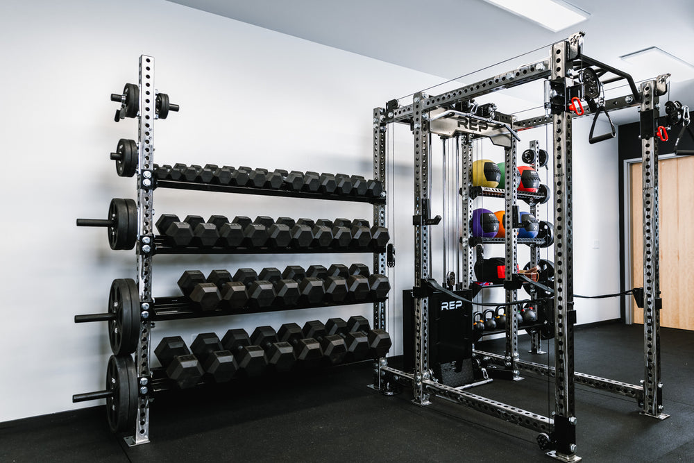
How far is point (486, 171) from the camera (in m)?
3.713
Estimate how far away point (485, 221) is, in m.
3.725
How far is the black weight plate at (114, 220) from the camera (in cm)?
228.1
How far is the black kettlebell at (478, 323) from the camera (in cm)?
363.5
